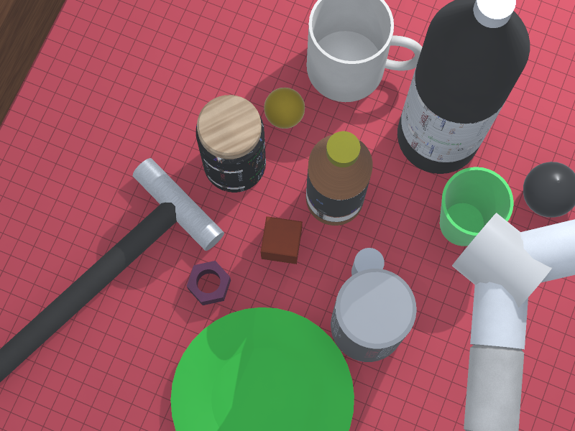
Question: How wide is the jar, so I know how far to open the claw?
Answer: 62 millimeters

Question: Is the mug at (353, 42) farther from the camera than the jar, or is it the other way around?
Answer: the mug

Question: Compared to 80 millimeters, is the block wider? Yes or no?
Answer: no

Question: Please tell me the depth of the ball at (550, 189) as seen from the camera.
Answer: 1034 millimeters

